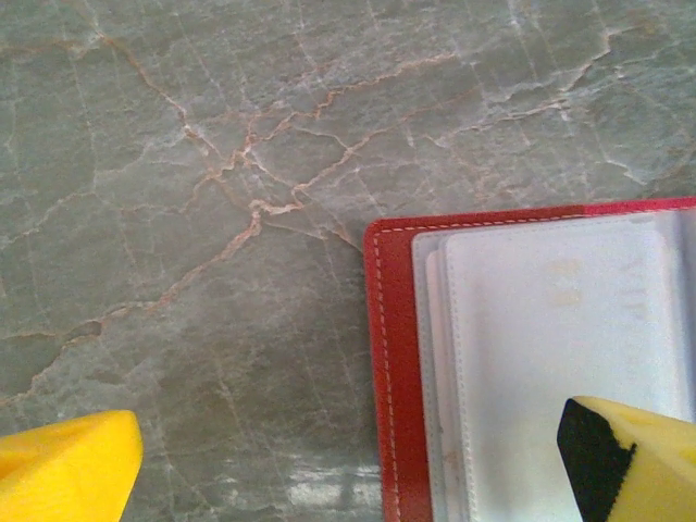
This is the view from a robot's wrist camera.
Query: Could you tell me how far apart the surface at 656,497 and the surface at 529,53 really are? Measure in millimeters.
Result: A string stretched from the surface at 656,497 to the surface at 529,53 would measure 106 mm.
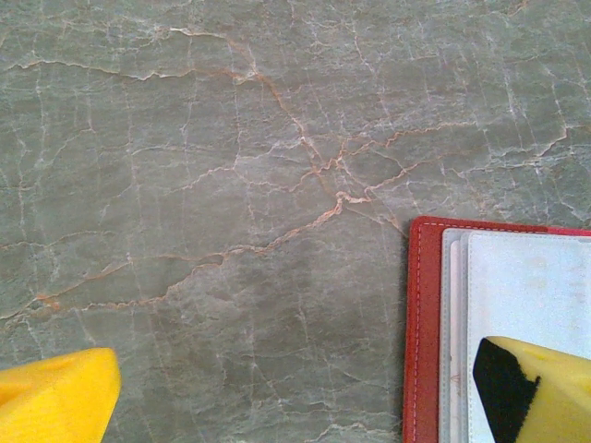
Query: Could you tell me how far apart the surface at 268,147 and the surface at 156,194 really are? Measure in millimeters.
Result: A string stretched from the surface at 268,147 to the surface at 156,194 would measure 50 mm.
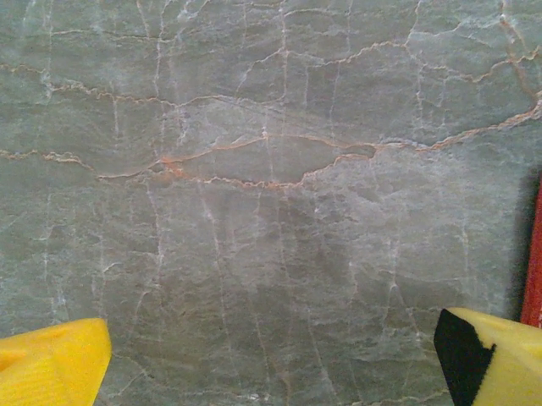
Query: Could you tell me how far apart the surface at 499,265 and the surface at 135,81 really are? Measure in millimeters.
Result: A string stretched from the surface at 499,265 to the surface at 135,81 would measure 138 mm.
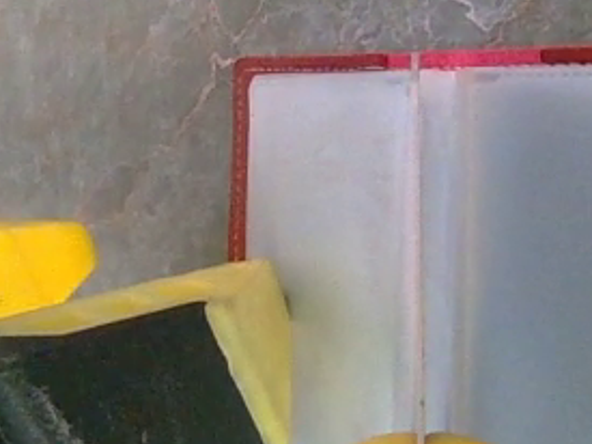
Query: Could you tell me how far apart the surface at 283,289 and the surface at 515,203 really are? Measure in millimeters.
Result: A string stretched from the surface at 283,289 to the surface at 515,203 would measure 69 mm.
